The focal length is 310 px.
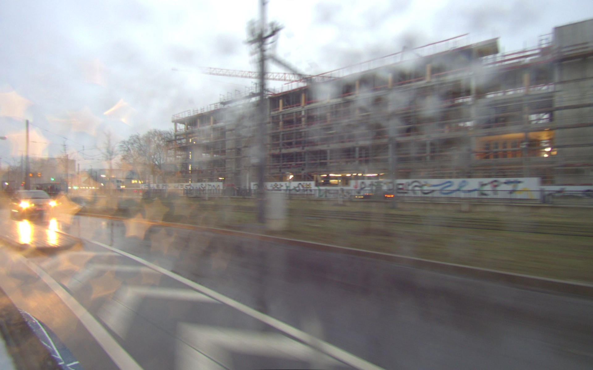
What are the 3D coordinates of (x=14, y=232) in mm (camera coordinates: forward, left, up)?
(9765, 8788, -1494)

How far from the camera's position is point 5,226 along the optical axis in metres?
11.7

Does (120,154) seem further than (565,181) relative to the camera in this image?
No

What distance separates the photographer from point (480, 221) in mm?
14705

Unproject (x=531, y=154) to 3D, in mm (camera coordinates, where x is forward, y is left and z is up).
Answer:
(42081, -32749, 3930)

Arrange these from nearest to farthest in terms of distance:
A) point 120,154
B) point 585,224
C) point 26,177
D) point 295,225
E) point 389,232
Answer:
point 389,232, point 295,225, point 585,224, point 120,154, point 26,177

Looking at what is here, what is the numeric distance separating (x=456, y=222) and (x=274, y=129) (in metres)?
51.3

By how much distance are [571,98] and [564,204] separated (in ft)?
54.7

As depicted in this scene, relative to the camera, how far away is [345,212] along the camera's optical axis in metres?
20.7

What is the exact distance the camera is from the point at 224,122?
227ft

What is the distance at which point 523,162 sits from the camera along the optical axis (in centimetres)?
3589

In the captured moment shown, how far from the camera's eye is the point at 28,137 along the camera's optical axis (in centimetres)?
3791

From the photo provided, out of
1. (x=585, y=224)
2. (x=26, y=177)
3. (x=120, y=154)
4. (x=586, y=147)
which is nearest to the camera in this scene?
(x=585, y=224)

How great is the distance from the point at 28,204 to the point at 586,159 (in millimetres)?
49445

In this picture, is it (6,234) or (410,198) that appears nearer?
(6,234)

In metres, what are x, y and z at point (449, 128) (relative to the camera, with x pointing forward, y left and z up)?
(40.89, -20.91, 7.20)

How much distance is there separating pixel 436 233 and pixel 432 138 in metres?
34.3

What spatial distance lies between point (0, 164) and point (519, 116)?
74.4m

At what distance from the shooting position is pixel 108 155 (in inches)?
854

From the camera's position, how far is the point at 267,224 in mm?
11114

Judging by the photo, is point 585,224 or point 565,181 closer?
point 585,224

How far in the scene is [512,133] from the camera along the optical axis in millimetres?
37455

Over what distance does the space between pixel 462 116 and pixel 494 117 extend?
813 cm
